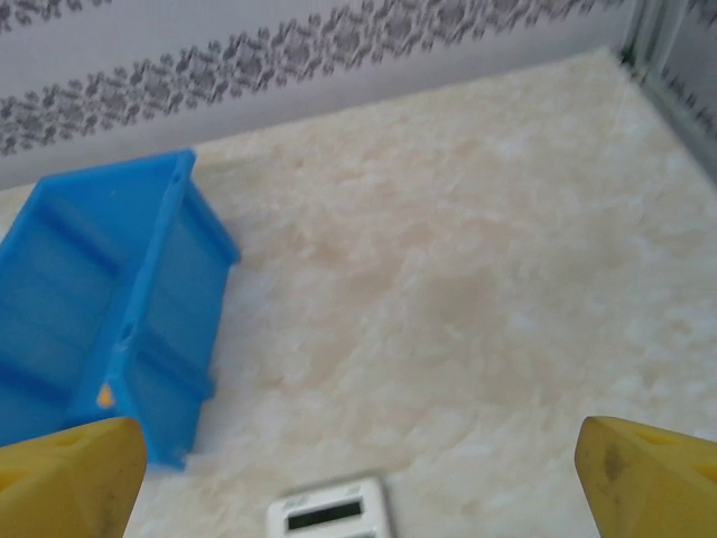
Q: Where along the depth axis is the spot at [685, 177], counting from the camera? Use centimeters. No need to be exact. Use a full sentence.
A: In camera coordinates, the spot at [685, 177] has a depth of 38 cm.
Q: Where along the depth axis is the spot at [186, 319], counting from the camera? Use centimeters. No need to be exact. Use a full sentence.
A: In camera coordinates, the spot at [186, 319] has a depth of 34 cm.
Q: Where along the depth axis is the spot at [602, 513], counting from the camera? Use centimeters. No need to be exact. Use a full sentence.
A: In camera coordinates, the spot at [602, 513] has a depth of 9 cm.
Q: Where along the depth axis is the spot at [608, 359], counting from the camera? Use centimeters. No need to be exact. Use a full sentence.
A: In camera coordinates, the spot at [608, 359] has a depth of 31 cm.
Q: Where along the depth axis is the spot at [271, 216], counting from the camera? Use centimeters. No need to be exact. Use a full sentence.
A: In camera coordinates, the spot at [271, 216] has a depth of 46 cm.
Q: Where along the depth axis is the spot at [436, 58], counting from the camera? Use centimeters. No need to be exact. Use a full sentence.
A: In camera coordinates, the spot at [436, 58] has a depth of 52 cm.
Q: What's the depth to the spot at [166, 463]? Use centimeters. No need to be exact. Use a full sentence.
A: The distance from the camera to the spot at [166, 463] comes out to 29 cm.
